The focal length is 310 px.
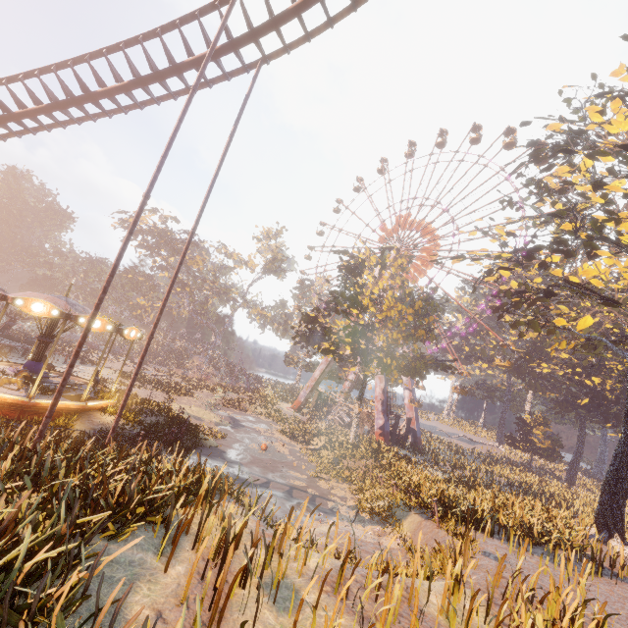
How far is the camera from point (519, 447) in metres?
42.6

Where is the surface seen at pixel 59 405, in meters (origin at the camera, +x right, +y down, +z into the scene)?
(-10.52, 3.79, 12.97)

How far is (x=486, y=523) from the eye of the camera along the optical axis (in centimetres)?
1351

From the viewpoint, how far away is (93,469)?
297 inches

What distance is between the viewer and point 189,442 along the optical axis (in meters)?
17.8

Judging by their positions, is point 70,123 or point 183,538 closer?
point 183,538

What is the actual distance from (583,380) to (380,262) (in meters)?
35.8

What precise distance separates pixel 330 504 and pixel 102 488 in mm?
12127

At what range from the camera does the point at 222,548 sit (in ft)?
20.3

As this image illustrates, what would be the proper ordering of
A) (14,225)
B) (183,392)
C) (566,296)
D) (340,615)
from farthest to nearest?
(14,225)
(566,296)
(183,392)
(340,615)

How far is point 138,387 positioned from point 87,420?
1546 centimetres

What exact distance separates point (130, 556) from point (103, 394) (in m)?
12.7

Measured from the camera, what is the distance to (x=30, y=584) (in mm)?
4270

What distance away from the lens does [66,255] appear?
77.0m

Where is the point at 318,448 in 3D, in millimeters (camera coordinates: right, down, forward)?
(369, 11273, 26234)

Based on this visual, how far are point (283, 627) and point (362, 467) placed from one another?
1880cm

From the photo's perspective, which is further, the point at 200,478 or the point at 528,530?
the point at 528,530

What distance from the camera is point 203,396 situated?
34031 millimetres

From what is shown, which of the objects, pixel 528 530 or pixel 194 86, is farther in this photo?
pixel 528 530

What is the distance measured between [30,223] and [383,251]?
8301 cm

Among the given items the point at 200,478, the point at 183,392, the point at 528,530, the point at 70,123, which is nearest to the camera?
the point at 200,478

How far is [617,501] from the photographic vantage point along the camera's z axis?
17641 mm

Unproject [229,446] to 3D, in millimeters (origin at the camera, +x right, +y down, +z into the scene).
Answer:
(-5529, 8661, 20453)
